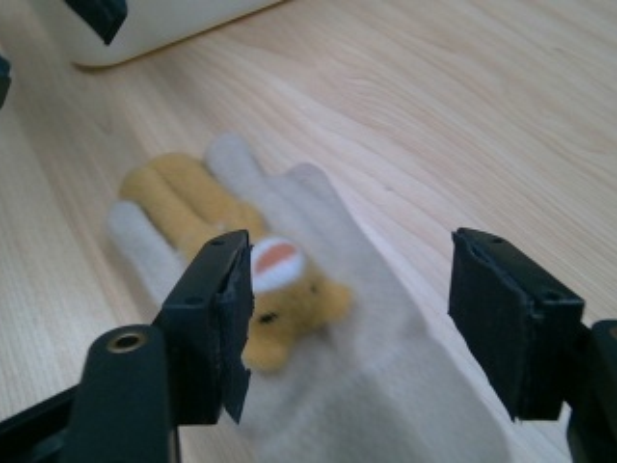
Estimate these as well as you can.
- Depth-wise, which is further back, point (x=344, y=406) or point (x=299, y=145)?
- point (x=299, y=145)
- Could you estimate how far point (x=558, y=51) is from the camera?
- 29.6 centimetres
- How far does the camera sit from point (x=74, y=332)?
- 18.9 centimetres
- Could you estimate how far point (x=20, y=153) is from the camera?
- 24.9 centimetres
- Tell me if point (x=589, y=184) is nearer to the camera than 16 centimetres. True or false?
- false
